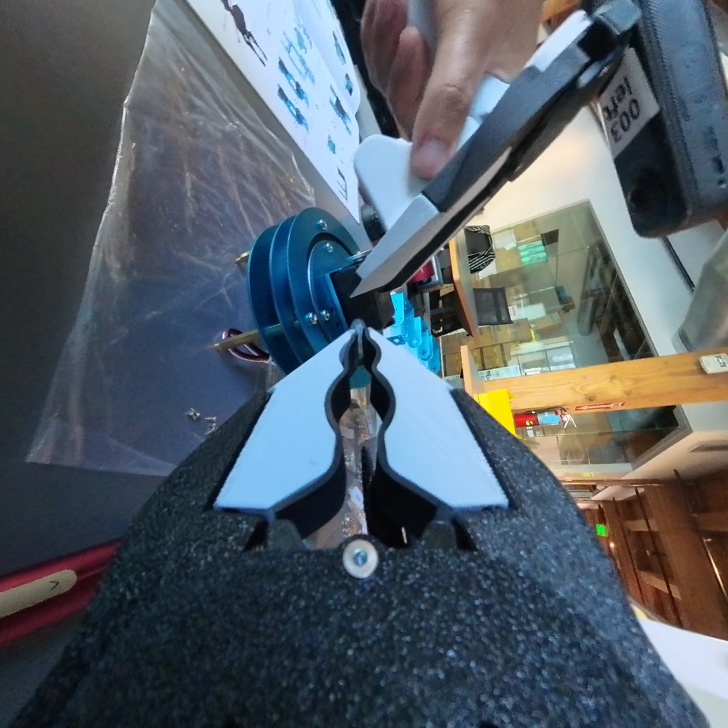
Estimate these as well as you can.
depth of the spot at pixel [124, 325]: 15.0 cm
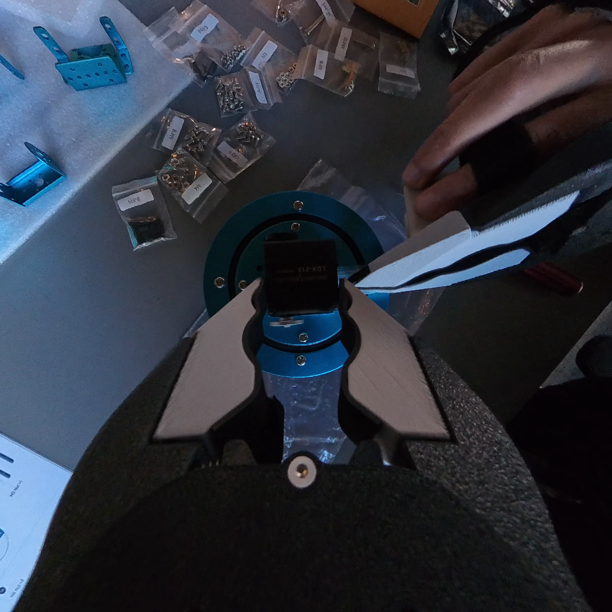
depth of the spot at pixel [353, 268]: 16.7 cm
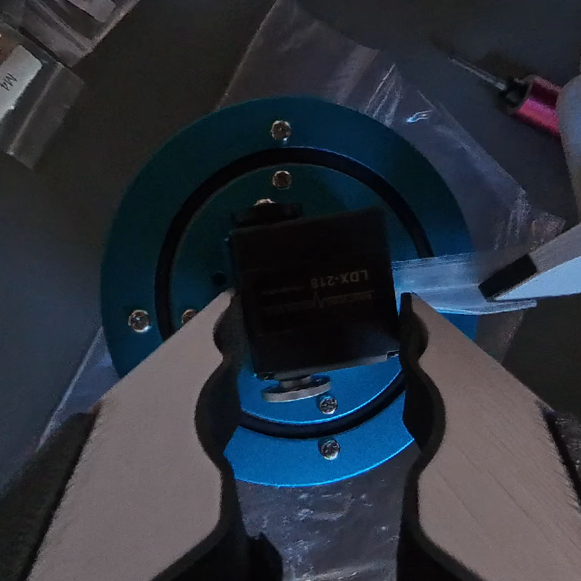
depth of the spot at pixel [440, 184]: 17.8 cm
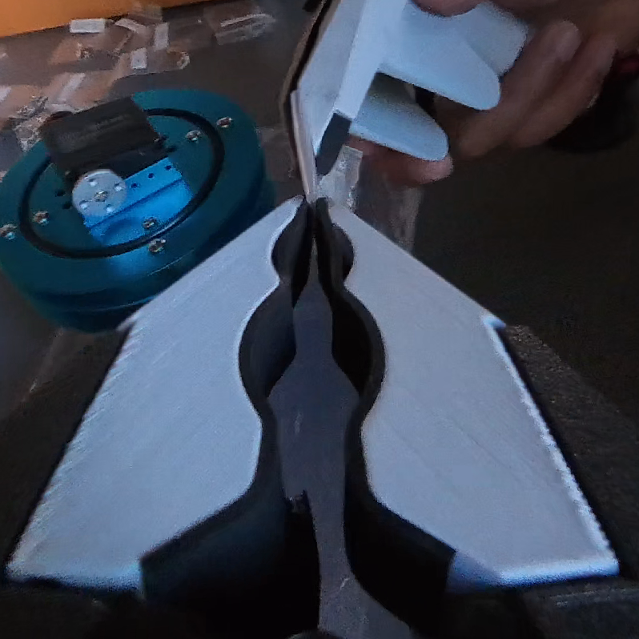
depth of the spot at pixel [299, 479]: 25.7 cm
